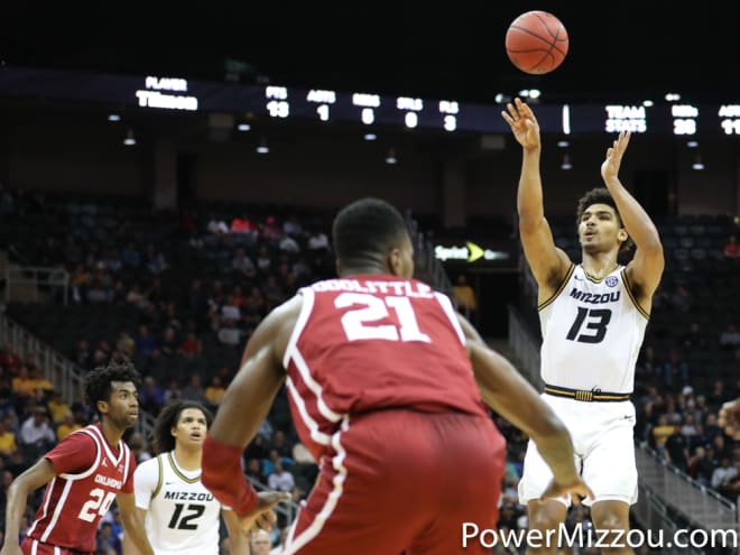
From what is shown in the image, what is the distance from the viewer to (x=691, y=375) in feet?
84.1

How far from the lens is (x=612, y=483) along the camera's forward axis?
292 inches

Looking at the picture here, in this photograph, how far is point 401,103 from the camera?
29.0 metres

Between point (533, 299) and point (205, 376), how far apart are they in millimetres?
8886

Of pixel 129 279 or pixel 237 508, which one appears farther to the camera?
pixel 129 279

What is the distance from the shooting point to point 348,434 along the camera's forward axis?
4.17m

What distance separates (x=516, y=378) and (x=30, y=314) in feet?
63.7

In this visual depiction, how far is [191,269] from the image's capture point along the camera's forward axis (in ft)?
87.2

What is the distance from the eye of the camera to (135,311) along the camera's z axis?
23.9 m

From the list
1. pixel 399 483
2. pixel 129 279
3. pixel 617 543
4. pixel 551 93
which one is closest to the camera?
pixel 399 483

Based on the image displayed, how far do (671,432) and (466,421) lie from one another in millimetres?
18688

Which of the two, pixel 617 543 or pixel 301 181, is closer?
pixel 617 543

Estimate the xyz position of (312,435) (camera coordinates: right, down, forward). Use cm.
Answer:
(-19, 53, 433)

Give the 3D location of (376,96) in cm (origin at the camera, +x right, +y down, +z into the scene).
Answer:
(14, -400, 2892)

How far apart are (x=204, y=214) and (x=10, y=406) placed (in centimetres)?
1126

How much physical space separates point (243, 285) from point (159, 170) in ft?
19.0

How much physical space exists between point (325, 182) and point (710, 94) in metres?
9.78

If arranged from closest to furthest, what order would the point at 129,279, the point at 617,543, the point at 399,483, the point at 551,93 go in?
the point at 399,483
the point at 617,543
the point at 129,279
the point at 551,93

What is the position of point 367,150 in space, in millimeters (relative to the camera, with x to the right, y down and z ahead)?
(-73, -3299, 33969)

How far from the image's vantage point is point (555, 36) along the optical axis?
11227 mm

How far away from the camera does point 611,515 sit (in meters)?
7.41

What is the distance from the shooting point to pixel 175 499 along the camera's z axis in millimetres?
8891

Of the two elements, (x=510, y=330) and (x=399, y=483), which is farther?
(x=510, y=330)
